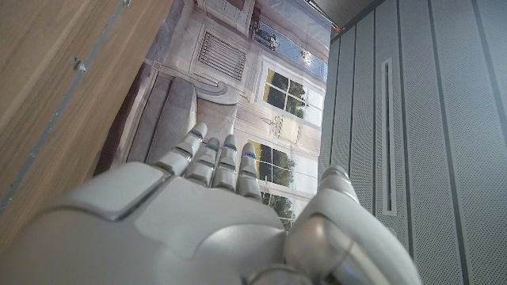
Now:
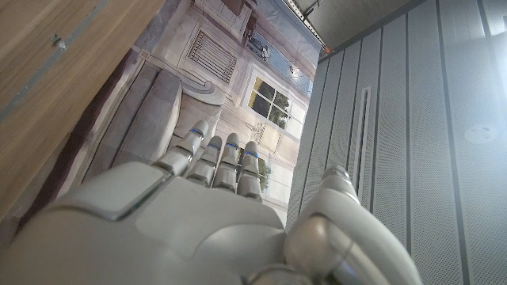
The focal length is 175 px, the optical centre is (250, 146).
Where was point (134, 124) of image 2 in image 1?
[156, 135]
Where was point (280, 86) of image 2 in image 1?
[294, 74]
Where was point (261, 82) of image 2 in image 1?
[273, 74]
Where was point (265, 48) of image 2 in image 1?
[273, 38]
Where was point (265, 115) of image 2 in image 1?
[282, 107]
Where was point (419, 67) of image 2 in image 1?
[448, 26]
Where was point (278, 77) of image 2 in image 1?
[290, 65]
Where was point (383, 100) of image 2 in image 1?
[408, 71]
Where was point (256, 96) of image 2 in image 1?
[270, 88]
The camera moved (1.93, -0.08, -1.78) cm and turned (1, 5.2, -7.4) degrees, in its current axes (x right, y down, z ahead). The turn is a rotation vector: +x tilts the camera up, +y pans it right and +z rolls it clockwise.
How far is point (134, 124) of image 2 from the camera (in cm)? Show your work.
In image 1: (156, 135)
Lens distortion: small
Corrected for the turn = (156, 135) rotated by (-1, -5.2, 7.4) degrees = (137, 124)
Disparity in x = 137 - 134 = 3 px, too small to triangulate
Depth by eye ~ 55.7 cm
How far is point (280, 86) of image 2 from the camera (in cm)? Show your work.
In image 1: (294, 74)
Lens distortion: small, but non-square pixels can throw off triangulation
Depth by eye ~ 95.2 cm
